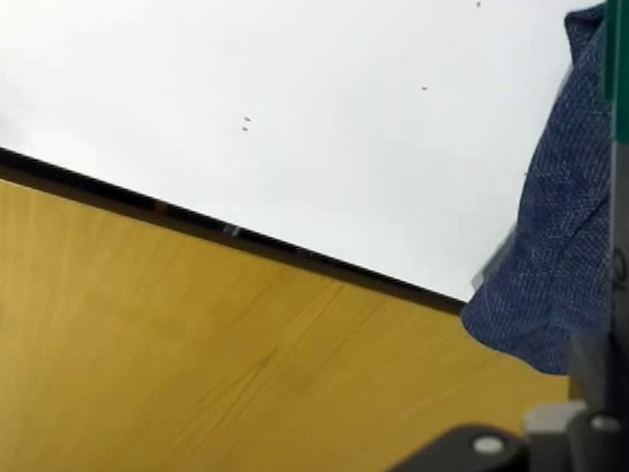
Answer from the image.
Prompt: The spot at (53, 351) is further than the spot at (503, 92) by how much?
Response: Around 16.9in.

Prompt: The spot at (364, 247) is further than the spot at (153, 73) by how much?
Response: Around 5.3in.

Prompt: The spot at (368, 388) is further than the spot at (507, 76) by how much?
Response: Around 17.1in.

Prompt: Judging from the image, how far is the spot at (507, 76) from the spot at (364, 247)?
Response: Around 8.5in.

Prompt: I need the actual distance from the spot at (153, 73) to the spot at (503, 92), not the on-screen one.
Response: Around 7.9in.

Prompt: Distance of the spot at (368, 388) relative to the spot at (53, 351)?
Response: Around 12.6in.

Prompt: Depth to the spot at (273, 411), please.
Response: Around 39.4in.

